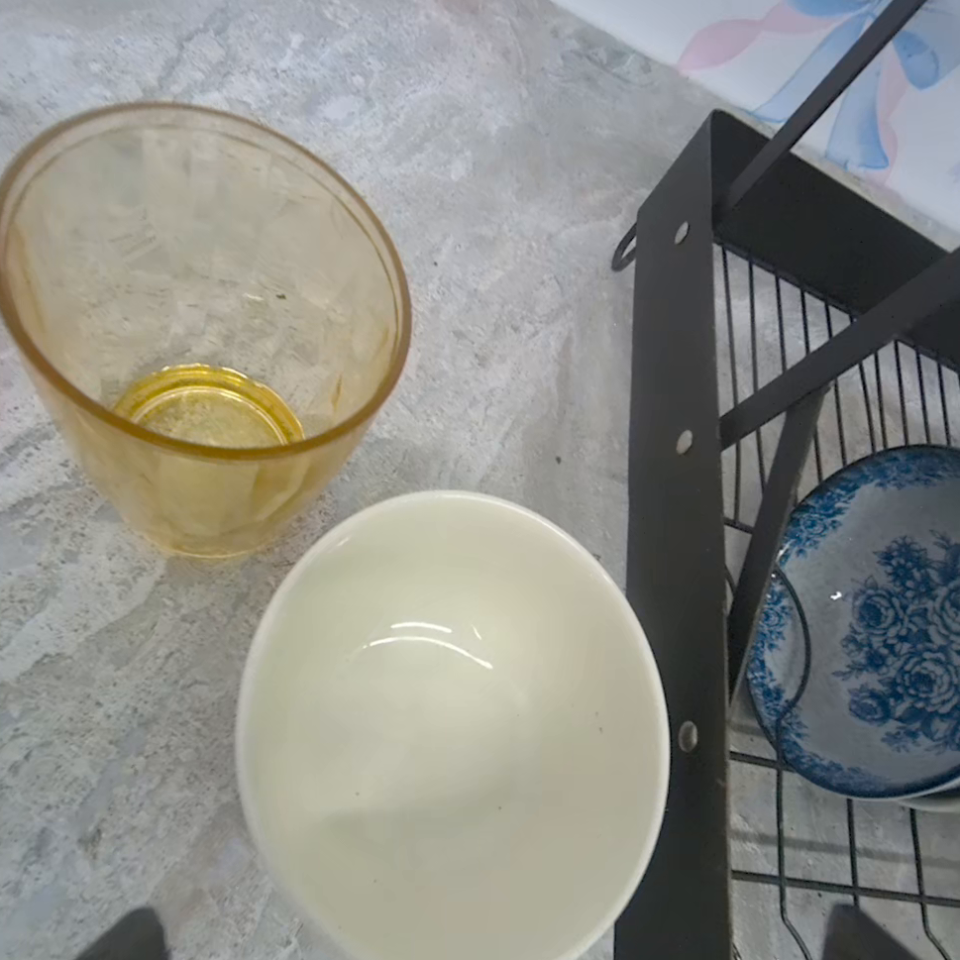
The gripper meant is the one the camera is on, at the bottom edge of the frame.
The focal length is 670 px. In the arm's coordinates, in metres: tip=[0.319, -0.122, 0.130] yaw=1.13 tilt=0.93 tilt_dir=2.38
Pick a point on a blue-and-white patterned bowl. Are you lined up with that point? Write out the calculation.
Blue-and-white patterned bowl: at (922, 671)
Where the gripper would land if lowered straight down: (377, 917)
Gap right in the picture: about 0.215 m
Gap up in the picture: about 0.073 m
Picture right, in the arm's axes = (cos(yaw), sin(yaw)) = (cos(1.13), sin(1.13)) = (0.427, 0.904)
Picture up, in the arm's axes = (-sin(yaw), cos(yaw)) = (-0.904, 0.427)
Move = gap right * picture right + gap up * picture up = 0.215 * (0.427, 0.904) + 0.073 * (-0.904, 0.427) = (0.026, 0.226) m
New position = tip + move = (0.319, -0.122) + (0.026, 0.226) = (0.345, 0.104) m
Length of the move = sqrt(0.026^2 + 0.226^2) = 0.227 m
Lined up (within 0.02 m)? 0.227 >= 0.02, so no
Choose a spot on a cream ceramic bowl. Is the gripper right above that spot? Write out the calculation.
Cream ceramic bowl: at (454, 715)
Where the gripper would land if lowered straight down: (377, 917)
Gap right in the picture: about 0.037 m
Gap up in the picture: about 0.053 m
Picture right, in the arm's axes = (cos(yaw), sin(yaw)) = (cos(1.13), sin(1.13)) = (0.427, 0.904)
Picture up, in the arm's axes = (-sin(yaw), cos(yaw)) = (-0.904, 0.427)
Move = gap right * picture right + gap up * picture up = 0.037 * (0.427, 0.904) + 0.053 * (-0.904, 0.427) = (-0.032, 0.056) m
New position = tip + move = (0.319, -0.122) + (-0.032, 0.056) = (0.287, -0.066) m
Length of the move = sqrt((-0.032)^2 + 0.056^2) = 0.064 m
Lined up (within 0.02 m)? 0.064 >= 0.02, so no
